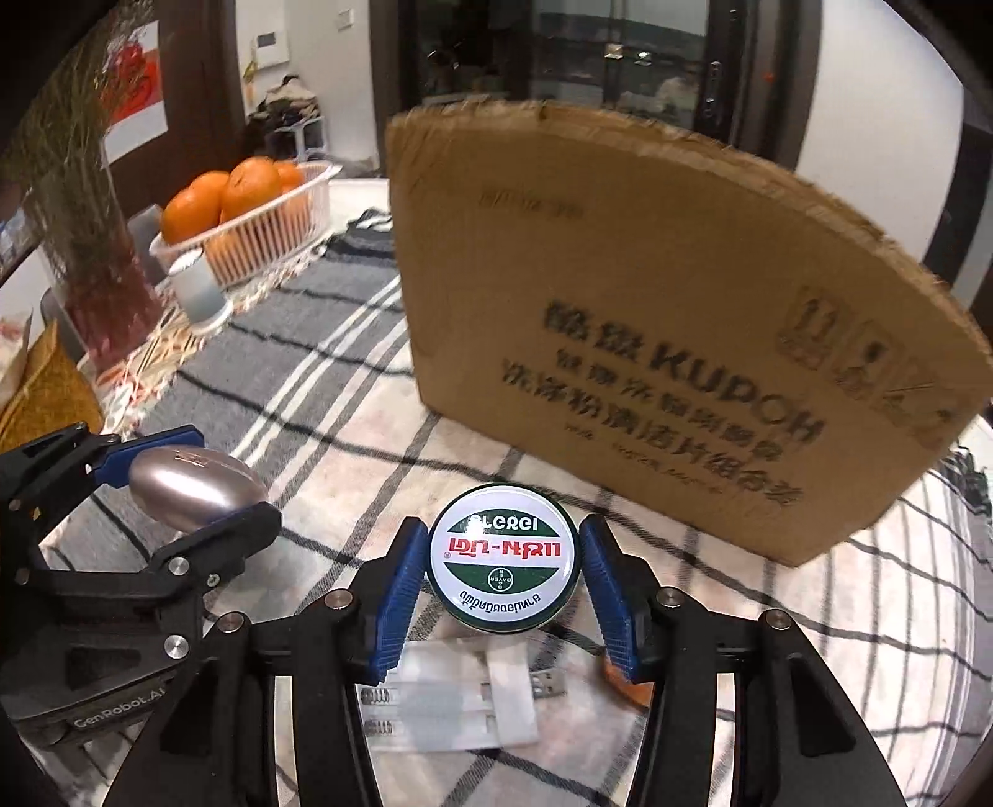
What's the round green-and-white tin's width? ~1.8 inches
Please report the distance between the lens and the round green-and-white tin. ~4.4 inches
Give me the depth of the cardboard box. ~4.0 inches
